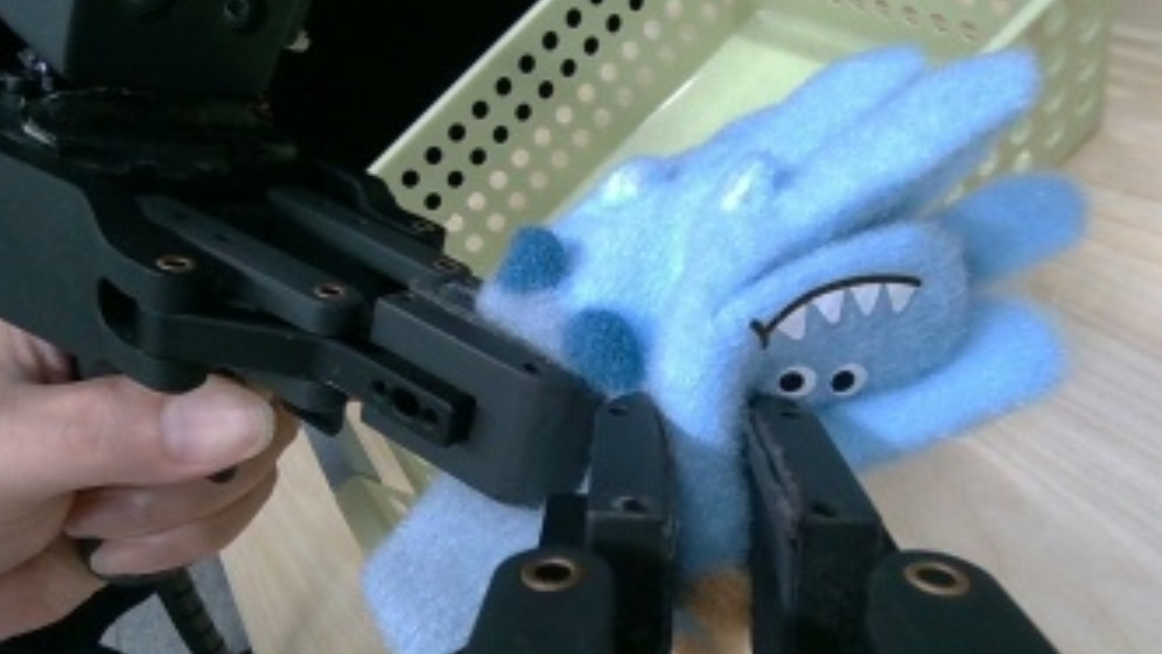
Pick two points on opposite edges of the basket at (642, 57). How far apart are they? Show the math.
Real size ≈ 27.4 cm
Edges: (387, 151), (1109, 17)
Apparent size = √((1109 − 387)² + (151 − 17)²) = 734 px
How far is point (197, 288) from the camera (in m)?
0.117
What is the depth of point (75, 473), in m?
0.138
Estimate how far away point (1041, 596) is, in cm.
21.2
